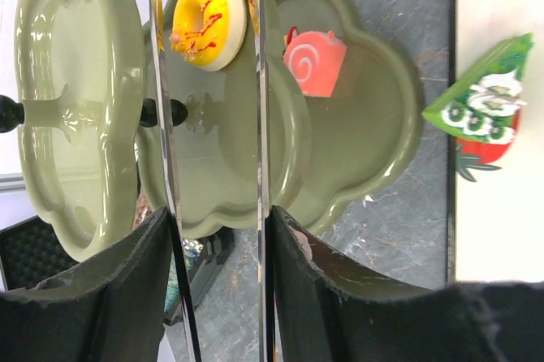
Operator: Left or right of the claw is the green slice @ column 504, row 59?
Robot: Right
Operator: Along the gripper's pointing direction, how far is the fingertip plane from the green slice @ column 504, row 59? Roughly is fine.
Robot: 11 centimetres
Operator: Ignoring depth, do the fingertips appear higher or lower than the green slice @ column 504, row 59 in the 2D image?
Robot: Lower
